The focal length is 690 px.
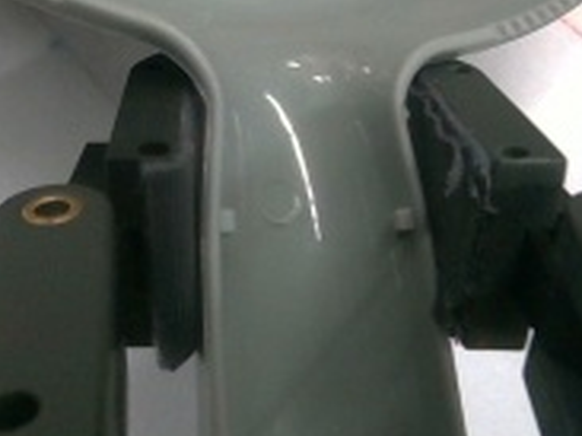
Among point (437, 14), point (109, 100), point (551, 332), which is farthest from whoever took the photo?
point (109, 100)

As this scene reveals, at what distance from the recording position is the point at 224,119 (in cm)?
8.9

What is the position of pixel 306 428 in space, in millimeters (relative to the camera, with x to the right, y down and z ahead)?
(2, 23, 78)

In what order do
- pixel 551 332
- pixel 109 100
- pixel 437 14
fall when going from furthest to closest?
pixel 109 100 → pixel 437 14 → pixel 551 332

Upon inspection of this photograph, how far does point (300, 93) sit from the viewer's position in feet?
0.301

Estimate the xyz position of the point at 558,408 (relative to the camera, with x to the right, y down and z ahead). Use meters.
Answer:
(0.028, 0.020, 0.077)

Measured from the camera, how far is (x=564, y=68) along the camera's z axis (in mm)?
181

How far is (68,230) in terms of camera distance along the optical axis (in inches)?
2.77

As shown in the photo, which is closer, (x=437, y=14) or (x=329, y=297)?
(x=329, y=297)

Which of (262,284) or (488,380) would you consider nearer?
(262,284)

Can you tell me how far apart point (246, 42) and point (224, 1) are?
1.8 cm

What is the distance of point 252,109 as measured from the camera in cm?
9.0

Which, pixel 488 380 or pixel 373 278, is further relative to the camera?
pixel 488 380

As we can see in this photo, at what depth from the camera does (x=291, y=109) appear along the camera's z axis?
0.298 ft

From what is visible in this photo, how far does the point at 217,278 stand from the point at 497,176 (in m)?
0.034

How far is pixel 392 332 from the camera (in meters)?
0.082

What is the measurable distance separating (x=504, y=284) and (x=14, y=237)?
55 millimetres

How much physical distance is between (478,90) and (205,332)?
0.047 m

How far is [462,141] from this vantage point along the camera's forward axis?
3.18 inches

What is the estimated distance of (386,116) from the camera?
0.092m

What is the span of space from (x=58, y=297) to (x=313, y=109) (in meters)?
0.044

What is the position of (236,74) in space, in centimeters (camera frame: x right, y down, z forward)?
(-0.7, -1.9, 9.2)
